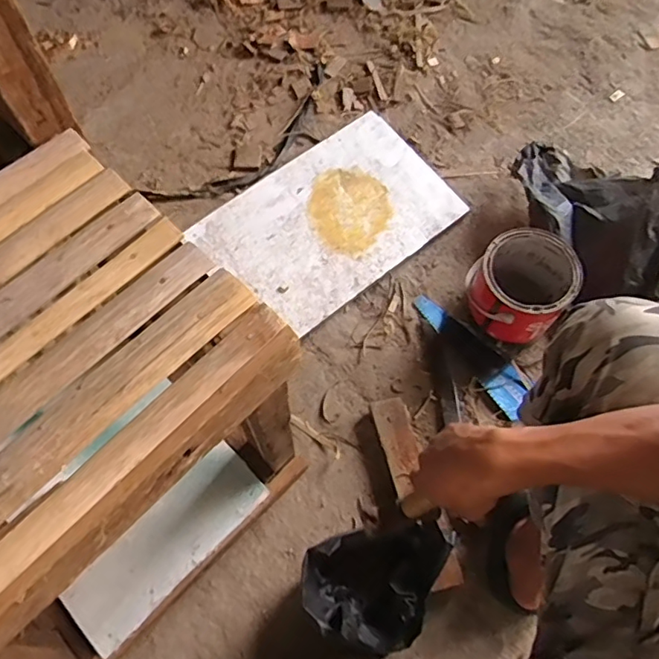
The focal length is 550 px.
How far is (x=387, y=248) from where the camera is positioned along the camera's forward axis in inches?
40.25

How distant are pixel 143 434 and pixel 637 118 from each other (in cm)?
128.8

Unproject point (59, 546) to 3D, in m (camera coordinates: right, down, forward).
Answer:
(-0.163, 0.131, 0.330)

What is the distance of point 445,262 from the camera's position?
3.411 ft

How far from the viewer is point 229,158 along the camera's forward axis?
1098 millimetres

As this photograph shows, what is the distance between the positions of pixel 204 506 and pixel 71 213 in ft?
1.525

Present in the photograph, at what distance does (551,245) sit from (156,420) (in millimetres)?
737

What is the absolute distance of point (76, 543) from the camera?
334 mm

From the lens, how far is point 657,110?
122.2 cm

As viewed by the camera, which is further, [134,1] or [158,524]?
[134,1]

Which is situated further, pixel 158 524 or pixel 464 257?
pixel 464 257

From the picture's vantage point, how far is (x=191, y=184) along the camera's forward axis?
1071mm

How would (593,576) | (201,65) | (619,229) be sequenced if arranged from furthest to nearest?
(201,65) → (619,229) → (593,576)

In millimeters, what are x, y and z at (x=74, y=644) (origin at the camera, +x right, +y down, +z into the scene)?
(-317, 391, 678)

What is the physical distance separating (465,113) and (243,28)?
54.2 centimetres

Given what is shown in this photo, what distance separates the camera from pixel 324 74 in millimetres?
1179

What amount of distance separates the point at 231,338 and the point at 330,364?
58.7 centimetres

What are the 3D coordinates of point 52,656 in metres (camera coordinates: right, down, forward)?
(-0.317, 0.374, 0.624)

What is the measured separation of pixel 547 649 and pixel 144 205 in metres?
0.546

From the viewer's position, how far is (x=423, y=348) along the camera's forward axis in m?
0.969

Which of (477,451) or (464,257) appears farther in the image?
(464,257)

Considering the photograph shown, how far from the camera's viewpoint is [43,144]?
447mm

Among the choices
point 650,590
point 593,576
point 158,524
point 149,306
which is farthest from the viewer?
point 158,524
